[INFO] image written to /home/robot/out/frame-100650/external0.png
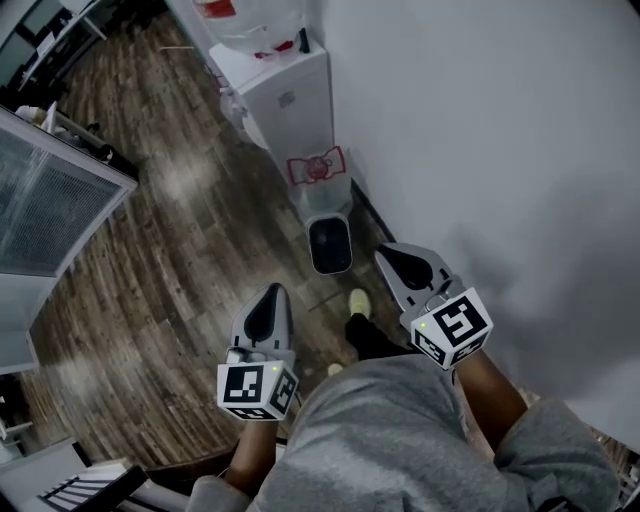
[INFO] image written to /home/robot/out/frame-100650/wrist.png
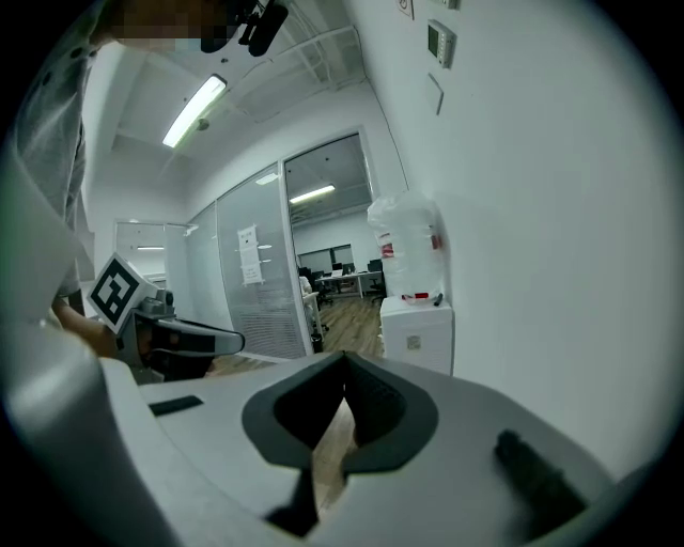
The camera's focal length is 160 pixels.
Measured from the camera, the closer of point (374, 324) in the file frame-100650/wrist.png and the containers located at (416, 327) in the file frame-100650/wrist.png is the containers located at (416, 327) in the file frame-100650/wrist.png.
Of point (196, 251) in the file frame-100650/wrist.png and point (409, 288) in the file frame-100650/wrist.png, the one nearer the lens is point (409, 288) in the file frame-100650/wrist.png.
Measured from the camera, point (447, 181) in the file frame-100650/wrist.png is 39.0cm away.
